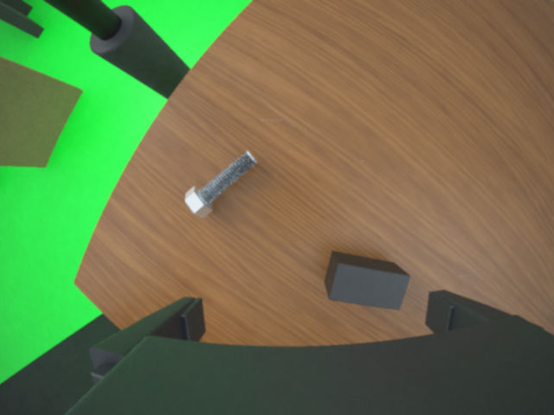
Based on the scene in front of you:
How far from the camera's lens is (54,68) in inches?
48.23

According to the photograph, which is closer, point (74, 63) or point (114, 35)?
point (114, 35)

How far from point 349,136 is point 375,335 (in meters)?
0.259

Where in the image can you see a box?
[365,281]

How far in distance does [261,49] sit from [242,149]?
13.1cm

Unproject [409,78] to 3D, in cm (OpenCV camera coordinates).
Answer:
(16.6, -16.5, 29.5)

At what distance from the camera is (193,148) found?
322 mm

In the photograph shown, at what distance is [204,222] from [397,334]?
0.965 ft

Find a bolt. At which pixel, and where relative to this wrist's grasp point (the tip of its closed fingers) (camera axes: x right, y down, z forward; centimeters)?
(217, 185), offset (-8.3, -7.0, 19.1)

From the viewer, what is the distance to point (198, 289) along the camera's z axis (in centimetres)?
33.5

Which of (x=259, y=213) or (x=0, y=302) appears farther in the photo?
(x=0, y=302)

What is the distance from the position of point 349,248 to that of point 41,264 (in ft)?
6.463

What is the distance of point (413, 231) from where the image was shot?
12.19 inches

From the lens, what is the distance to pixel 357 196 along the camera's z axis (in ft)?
1.023

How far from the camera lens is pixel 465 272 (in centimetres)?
30.8

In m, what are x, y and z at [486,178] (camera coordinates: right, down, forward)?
(0.282, -0.040, 0.296)

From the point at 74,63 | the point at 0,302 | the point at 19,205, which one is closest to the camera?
the point at 74,63

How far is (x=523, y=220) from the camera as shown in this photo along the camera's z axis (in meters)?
0.294

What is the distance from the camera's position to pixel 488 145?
0.292 metres
